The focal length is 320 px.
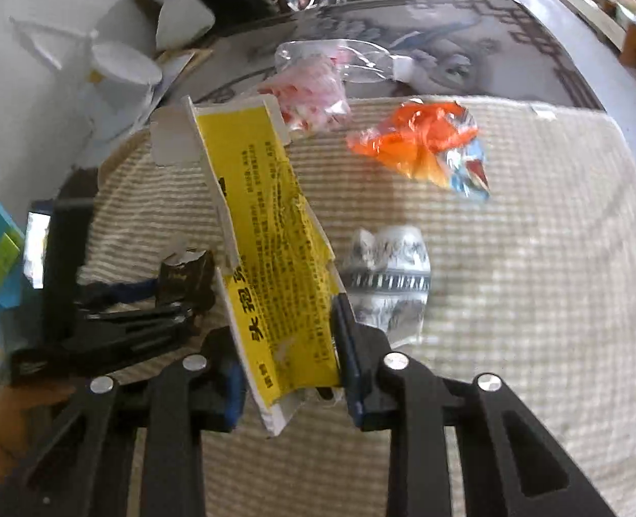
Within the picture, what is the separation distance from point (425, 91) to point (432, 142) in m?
0.146

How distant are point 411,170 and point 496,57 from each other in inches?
10.64

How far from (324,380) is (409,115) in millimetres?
223

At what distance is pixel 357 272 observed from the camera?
212 millimetres

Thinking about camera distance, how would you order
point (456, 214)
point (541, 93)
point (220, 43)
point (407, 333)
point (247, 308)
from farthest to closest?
point (220, 43), point (541, 93), point (456, 214), point (407, 333), point (247, 308)

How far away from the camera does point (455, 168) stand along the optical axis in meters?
0.225

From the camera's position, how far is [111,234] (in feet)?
1.142

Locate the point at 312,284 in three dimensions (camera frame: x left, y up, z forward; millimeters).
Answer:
(2, -9, 102)

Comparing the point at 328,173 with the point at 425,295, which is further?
the point at 328,173

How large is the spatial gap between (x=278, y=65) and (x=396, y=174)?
221 millimetres

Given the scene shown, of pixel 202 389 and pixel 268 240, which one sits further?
pixel 268 240

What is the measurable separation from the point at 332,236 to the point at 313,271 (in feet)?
0.544

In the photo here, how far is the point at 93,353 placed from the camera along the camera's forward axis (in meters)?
0.135

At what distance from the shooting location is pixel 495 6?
37.1cm

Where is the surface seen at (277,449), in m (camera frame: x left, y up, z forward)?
(0.027, -0.145, 0.203)

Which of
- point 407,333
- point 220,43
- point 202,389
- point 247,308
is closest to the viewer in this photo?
point 202,389

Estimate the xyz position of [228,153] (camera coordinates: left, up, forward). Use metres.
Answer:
(0.031, 0.036, 0.101)

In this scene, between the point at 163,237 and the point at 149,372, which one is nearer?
the point at 149,372

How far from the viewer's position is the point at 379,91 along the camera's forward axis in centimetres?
33.2

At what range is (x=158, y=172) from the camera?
372mm

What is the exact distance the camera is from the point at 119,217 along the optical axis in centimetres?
35.6

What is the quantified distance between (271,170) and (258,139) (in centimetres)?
1.3

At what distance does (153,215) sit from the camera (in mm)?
340
